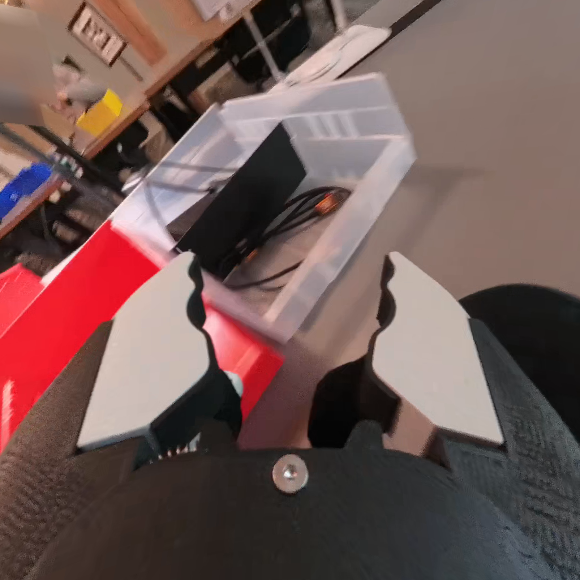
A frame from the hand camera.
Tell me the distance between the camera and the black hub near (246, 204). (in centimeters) approximately 33.0 cm
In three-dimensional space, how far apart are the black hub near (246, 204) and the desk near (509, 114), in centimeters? approximately 27.1 cm
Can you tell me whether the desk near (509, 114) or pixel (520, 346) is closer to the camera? pixel (520, 346)
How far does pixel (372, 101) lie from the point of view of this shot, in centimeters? approximately 23.5 cm
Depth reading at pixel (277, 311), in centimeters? approximately 22.0 cm
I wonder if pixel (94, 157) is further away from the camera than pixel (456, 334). yes
